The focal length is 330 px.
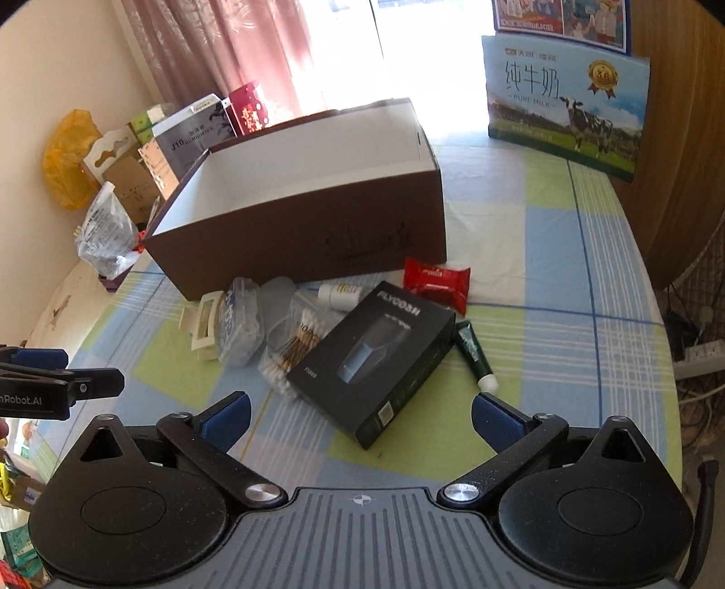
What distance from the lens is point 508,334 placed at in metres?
0.29

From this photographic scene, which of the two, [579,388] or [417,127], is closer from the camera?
[579,388]

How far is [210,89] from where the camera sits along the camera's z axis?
55.30 inches

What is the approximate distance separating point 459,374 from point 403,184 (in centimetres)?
17.3

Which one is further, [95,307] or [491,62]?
[95,307]

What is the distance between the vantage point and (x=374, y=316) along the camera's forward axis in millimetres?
288

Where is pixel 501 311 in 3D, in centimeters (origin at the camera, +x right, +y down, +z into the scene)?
(13.6, -0.2, 31.1)

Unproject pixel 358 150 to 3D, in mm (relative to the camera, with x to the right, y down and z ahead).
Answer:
(-5, -259, 495)

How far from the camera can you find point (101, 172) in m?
1.08

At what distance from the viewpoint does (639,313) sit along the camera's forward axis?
0.27 m

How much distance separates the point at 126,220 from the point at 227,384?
1132mm

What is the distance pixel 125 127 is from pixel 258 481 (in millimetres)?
1839

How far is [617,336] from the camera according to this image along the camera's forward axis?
0.26 meters

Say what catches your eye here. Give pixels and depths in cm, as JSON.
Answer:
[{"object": "small white bottle", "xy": [340, 292], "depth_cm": 34.1}, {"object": "black carton", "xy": [375, 357], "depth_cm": 26.1}]

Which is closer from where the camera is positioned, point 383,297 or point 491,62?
point 383,297

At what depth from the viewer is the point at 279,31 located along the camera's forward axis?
1.08m

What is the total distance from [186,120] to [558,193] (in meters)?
0.60

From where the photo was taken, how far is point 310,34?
1072 millimetres
